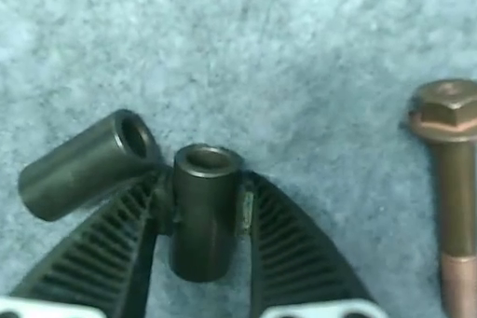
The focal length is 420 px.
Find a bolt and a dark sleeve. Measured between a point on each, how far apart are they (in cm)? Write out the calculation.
Bolt: at (456, 187), depth ≈ 10.4 cm
Dark sleeve: at (203, 228), depth ≈ 10.6 cm
Offset in the image plane ≈ 6.4 cm
Depth offset = 10.6 - 10.4 = 0.2 cm
Distance = √(offset in the image plane² + depth offset²) = √(6.4² + 0.2²) = 6.4 cm
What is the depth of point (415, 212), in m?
0.117
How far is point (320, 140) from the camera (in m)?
0.113
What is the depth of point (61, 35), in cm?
11.1
